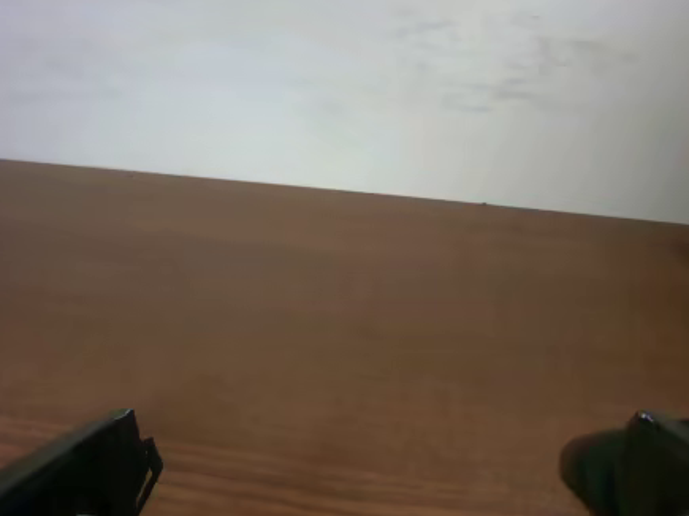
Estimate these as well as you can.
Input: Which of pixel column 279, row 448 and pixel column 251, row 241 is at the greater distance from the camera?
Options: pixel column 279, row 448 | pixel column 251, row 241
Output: pixel column 251, row 241
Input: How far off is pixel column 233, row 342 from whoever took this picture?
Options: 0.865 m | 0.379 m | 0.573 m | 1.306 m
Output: 0.379 m
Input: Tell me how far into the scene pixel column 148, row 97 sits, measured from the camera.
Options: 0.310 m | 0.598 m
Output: 0.598 m
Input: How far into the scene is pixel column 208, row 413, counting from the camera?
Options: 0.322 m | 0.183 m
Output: 0.322 m
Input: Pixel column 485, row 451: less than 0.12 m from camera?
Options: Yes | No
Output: No
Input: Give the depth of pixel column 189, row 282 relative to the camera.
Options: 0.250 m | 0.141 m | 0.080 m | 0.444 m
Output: 0.444 m
